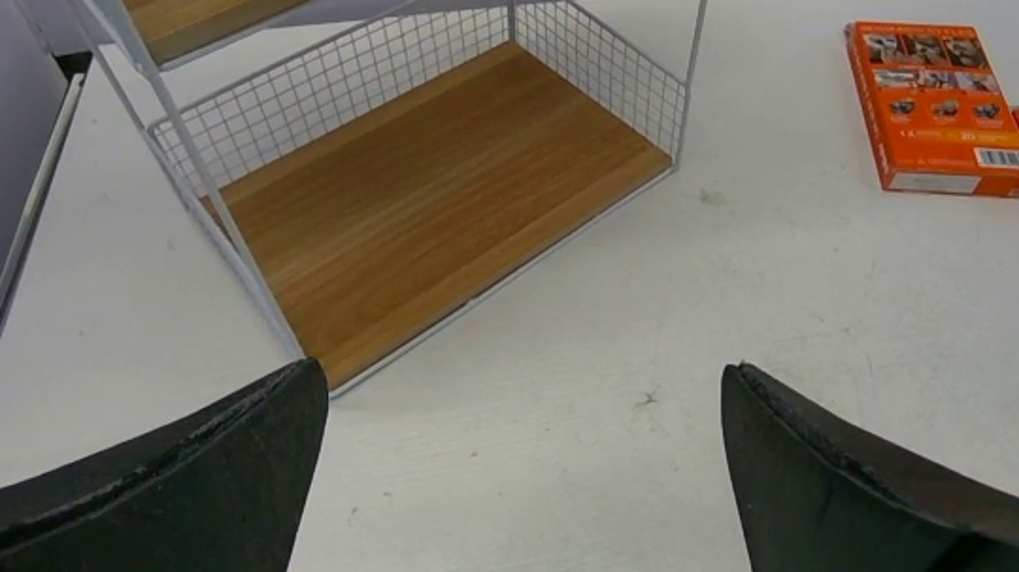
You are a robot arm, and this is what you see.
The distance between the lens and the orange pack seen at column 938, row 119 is 54.3 cm.
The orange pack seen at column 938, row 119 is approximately 10.7 cm in width.
